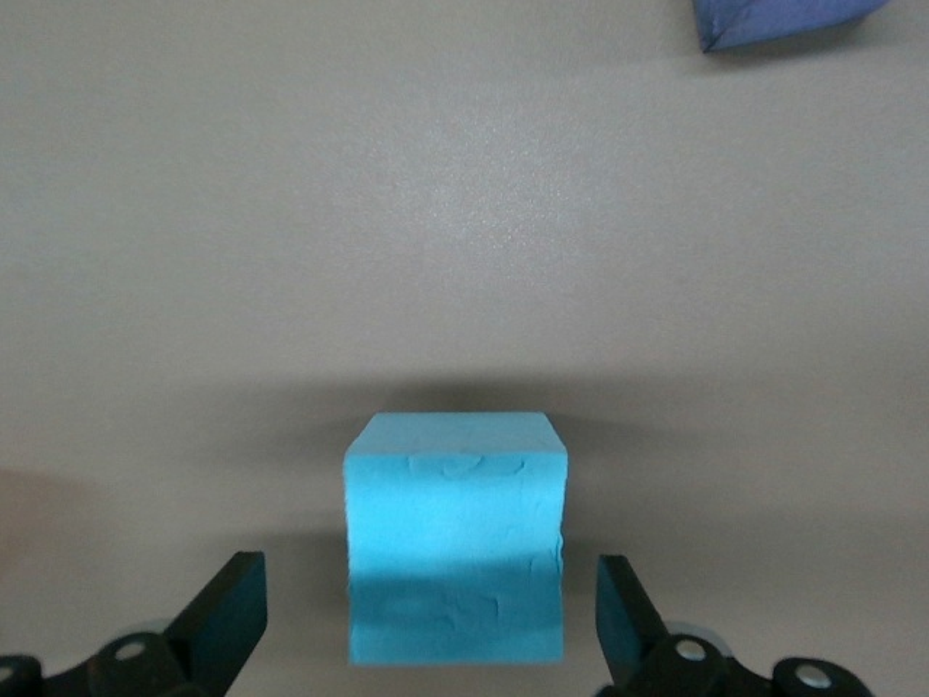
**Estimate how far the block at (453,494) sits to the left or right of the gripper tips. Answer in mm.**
Right: 6mm.

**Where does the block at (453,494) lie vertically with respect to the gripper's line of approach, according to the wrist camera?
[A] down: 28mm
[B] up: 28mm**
B

